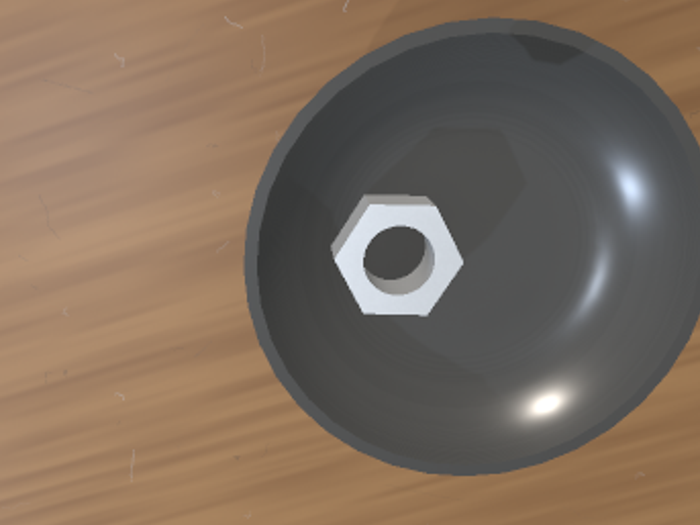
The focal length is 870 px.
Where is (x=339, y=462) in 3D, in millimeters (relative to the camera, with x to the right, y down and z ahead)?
(-3, 54, 233)

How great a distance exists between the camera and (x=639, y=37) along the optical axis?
0.697 feet

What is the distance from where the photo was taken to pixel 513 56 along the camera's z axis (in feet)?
0.65

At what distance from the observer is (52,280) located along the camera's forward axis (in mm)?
214

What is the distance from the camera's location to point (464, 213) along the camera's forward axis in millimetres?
215

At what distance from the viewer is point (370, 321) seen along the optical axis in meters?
0.22

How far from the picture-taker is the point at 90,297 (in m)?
0.22

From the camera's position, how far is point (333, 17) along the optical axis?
20.5 centimetres

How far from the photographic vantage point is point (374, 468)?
0.767 ft

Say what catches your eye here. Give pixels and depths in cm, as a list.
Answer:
- nut (413, 284): 20.8 cm
- bowl (531, 223): 21.7 cm
